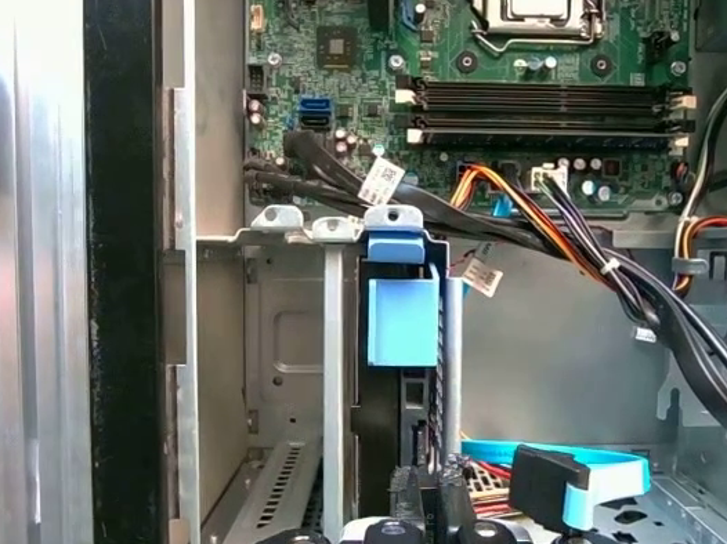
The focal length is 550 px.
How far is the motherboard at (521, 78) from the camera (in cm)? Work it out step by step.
True span ≈ 24.4 cm
Opposite edges: (246, 78), (688, 78)
Span in pixels = 688 - 246 = 442 px
Distance from the camera = focal length · true span / span in pixels = 550 · 24.4 / 442 = 30.4 cm
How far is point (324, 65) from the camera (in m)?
0.295
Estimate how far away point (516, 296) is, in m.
0.326
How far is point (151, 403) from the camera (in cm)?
14.5
